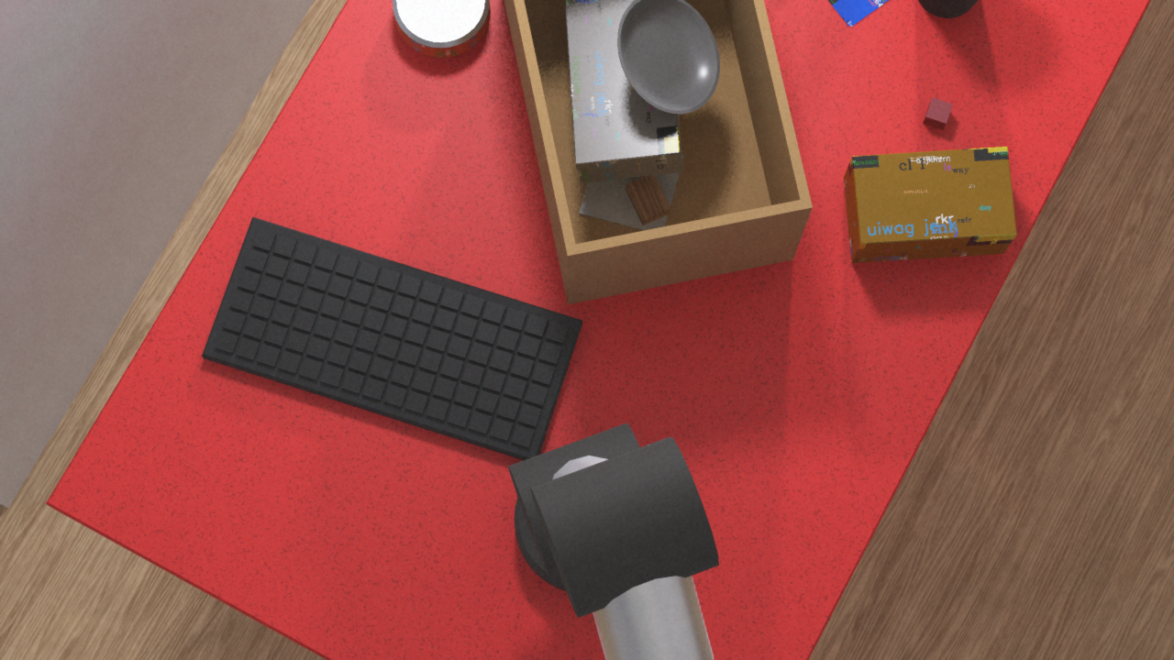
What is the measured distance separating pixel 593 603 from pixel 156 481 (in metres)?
0.595

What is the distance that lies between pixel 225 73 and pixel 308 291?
0.642 metres

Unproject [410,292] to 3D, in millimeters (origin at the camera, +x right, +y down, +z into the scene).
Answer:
(-152, -32, 2032)

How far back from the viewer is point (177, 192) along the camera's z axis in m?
2.657

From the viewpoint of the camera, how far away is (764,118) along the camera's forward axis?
2003 millimetres

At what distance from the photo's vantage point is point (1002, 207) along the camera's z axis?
6.564ft

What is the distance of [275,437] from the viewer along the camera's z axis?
202.1 cm

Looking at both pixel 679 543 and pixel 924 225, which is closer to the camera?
pixel 679 543

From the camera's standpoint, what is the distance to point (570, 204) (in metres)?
2.065

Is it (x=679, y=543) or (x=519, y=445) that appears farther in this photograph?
(x=519, y=445)

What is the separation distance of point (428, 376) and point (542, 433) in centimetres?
10.9

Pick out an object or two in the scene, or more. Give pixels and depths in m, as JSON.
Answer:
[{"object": "box", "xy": [929, 204], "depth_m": 2.001}, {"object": "cube", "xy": [937, 114], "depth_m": 2.068}]

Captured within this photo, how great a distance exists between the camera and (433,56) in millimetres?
2090

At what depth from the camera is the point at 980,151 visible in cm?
201.1

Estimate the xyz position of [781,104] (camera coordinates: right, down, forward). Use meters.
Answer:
(0.157, -0.182, 1.911)

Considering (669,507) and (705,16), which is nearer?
(669,507)

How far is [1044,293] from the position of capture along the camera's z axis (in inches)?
106.80

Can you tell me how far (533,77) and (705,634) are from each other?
53.8cm
